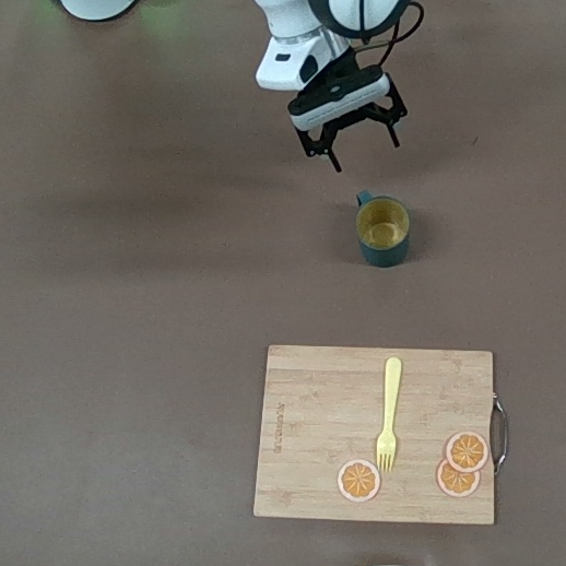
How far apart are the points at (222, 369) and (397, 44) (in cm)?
62.1
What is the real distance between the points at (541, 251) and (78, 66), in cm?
85.7
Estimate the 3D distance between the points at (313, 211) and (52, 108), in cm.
49.3
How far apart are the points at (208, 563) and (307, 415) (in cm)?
23.3
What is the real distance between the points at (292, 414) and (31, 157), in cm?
62.2
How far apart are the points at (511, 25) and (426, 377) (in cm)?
64.4
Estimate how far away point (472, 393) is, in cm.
103.1
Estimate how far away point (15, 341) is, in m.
1.091
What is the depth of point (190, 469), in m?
1.021
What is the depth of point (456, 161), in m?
1.185
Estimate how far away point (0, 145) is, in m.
1.207
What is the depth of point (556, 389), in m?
1.048
